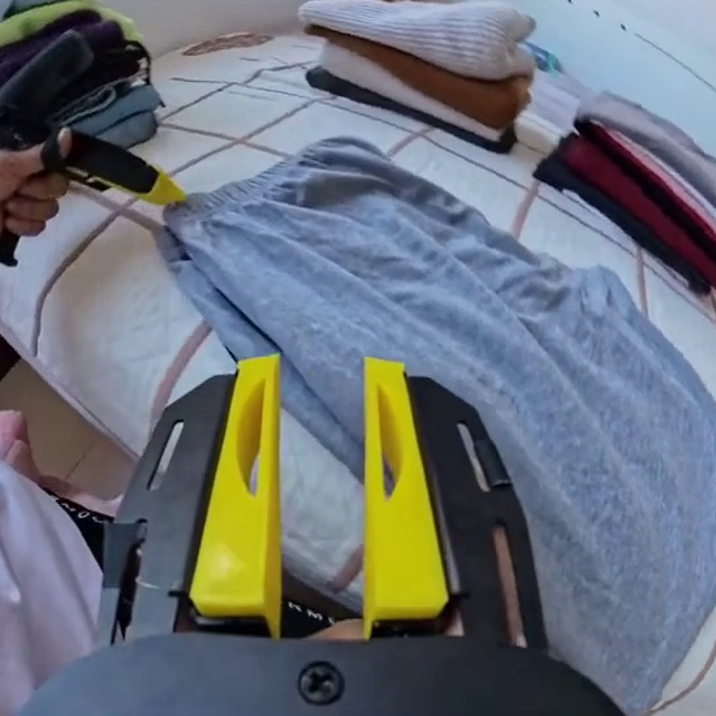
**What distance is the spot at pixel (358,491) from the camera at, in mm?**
Somewhere near 208 millimetres.

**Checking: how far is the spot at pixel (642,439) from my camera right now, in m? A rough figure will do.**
It's 0.23 metres away.

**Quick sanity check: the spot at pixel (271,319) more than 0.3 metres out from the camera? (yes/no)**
No

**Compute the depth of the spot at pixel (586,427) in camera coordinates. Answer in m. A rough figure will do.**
0.22 metres or so.

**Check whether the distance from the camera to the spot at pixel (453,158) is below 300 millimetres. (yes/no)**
No

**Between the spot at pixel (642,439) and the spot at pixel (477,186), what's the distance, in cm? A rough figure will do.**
Straight line: 33 centimetres.

